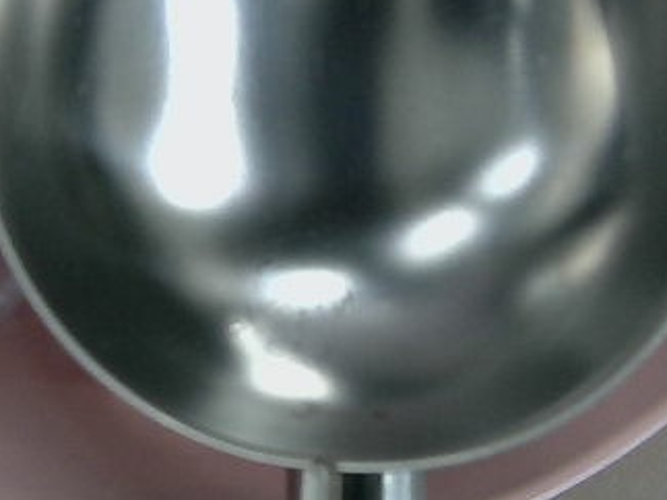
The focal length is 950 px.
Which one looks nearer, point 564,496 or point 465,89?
point 465,89

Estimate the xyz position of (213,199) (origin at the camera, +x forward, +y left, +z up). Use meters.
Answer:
(0.128, 0.016, 0.007)

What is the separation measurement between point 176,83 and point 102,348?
0.121 ft

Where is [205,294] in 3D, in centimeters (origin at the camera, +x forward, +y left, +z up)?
(12.5, 1.7, -0.6)

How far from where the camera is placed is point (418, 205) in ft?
0.428

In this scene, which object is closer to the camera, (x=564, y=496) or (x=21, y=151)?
(x=21, y=151)

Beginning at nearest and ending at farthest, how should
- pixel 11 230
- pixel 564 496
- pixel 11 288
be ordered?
1. pixel 11 230
2. pixel 11 288
3. pixel 564 496

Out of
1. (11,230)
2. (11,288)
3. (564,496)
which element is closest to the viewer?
(11,230)

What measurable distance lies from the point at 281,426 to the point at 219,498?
2.7 cm

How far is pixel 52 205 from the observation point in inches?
4.71

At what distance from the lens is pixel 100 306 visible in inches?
4.69

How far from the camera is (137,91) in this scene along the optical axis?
4.94 inches

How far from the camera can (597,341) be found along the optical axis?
123mm

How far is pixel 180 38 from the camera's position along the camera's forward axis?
0.418 feet

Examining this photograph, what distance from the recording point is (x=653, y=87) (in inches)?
5.08

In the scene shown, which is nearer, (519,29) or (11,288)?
(519,29)

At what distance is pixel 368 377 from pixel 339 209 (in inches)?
0.92

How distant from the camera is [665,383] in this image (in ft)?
0.472

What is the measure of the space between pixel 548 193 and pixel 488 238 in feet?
0.033

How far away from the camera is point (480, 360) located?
123mm

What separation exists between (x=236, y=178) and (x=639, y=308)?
0.054 metres

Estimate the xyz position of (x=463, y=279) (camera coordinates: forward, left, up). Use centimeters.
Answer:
(12.8, -1.7, -0.4)

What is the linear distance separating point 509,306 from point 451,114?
1.06 inches
